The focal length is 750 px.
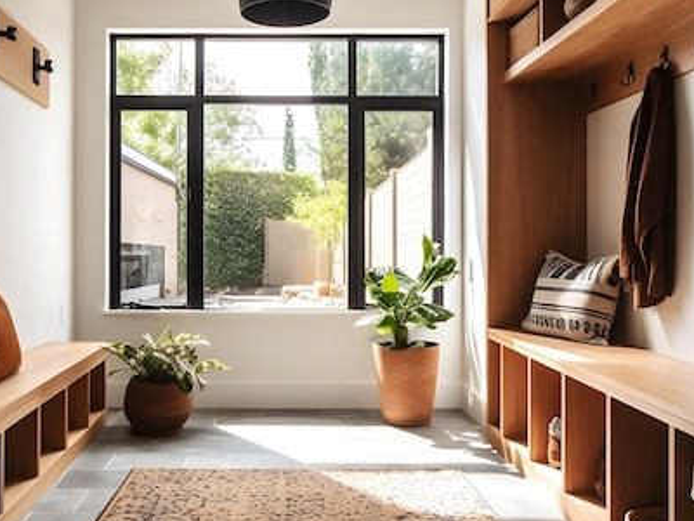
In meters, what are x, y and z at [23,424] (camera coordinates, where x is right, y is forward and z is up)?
(-1.33, 2.97, -0.67)

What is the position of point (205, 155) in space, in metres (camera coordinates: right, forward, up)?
(-0.94, 4.93, 0.70)

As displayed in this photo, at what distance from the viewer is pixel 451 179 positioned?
16.1 feet

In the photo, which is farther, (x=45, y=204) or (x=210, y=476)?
(x=45, y=204)

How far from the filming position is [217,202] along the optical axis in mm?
4951

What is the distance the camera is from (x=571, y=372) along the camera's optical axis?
288 cm

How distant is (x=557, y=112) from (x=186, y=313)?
2.52 m

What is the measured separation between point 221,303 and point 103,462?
63.2 inches

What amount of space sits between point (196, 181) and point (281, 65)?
0.97 meters

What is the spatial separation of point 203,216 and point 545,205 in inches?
85.8

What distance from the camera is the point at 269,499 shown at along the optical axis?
3.05m

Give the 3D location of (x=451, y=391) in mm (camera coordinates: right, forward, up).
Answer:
(677, 4944, -853)

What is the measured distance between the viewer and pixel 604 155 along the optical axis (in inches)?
149

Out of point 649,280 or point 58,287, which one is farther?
point 58,287

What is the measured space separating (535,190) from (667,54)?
1057 mm

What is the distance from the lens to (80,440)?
3673 millimetres

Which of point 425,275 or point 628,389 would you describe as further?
point 425,275

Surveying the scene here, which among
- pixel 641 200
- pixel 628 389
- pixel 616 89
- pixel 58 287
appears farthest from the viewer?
pixel 58 287

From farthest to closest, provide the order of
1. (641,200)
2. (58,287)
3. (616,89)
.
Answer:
(58,287) > (616,89) > (641,200)

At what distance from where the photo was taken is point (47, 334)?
13.7 feet

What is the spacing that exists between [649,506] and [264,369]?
2.72 m

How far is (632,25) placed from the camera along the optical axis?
296 cm

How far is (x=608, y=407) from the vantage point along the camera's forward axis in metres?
2.62
